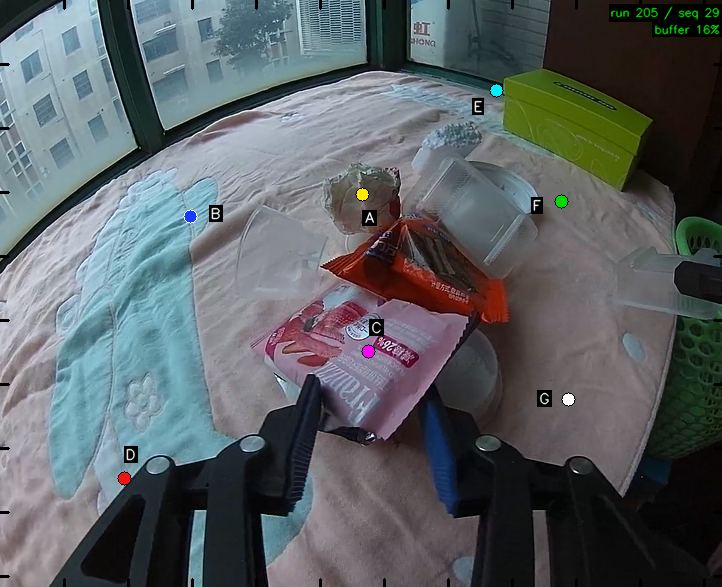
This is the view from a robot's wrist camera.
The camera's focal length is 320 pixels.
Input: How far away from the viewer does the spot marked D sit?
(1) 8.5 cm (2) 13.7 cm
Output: (2)
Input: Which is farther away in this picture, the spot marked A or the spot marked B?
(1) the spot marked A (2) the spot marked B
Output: (2)
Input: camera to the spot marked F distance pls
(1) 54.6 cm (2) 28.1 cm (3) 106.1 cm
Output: (2)
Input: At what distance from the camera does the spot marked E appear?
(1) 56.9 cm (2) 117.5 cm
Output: (1)
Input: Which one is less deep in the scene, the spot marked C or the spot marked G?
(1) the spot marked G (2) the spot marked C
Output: (2)
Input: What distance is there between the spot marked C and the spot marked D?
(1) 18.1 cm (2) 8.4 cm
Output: (1)
